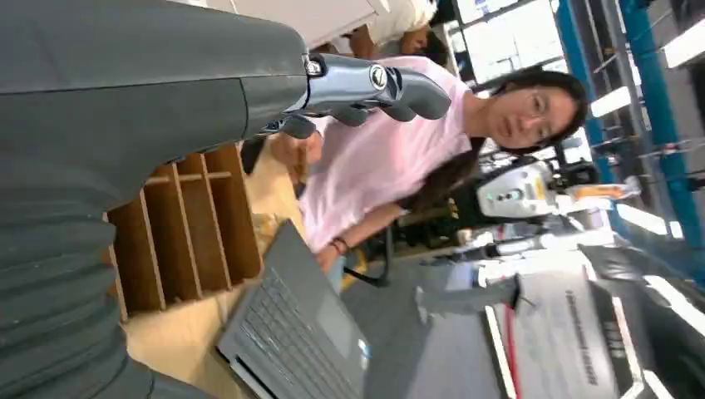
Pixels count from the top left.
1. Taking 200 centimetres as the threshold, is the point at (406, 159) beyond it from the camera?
No.
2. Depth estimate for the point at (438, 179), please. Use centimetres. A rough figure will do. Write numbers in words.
One hundred centimetres.
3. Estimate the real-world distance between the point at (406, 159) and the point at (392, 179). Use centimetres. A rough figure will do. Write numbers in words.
Seven centimetres.
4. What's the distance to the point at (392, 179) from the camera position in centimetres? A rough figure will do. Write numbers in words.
Ninety-six centimetres.
